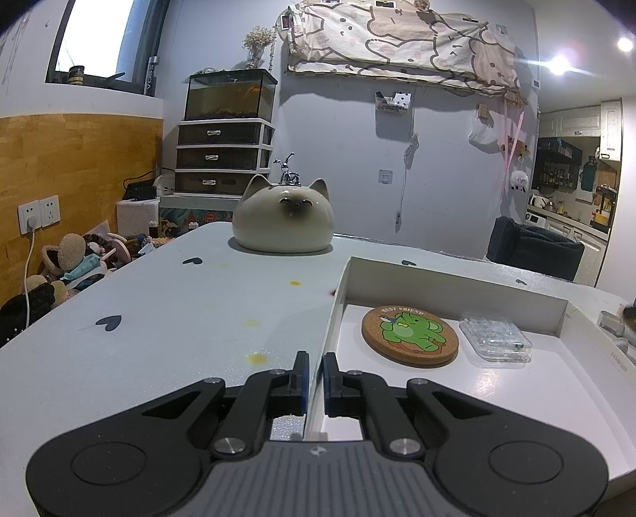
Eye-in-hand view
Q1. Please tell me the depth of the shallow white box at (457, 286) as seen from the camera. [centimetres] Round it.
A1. approximately 32cm

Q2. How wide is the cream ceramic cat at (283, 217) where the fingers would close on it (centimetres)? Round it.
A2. approximately 11cm

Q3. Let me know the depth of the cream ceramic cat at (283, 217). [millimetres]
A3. approximately 453mm

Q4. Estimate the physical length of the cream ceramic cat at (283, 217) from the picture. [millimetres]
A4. approximately 169mm

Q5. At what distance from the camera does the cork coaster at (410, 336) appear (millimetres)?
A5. approximately 267mm

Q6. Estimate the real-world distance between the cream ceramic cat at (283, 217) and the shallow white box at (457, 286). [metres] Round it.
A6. approximately 0.28m

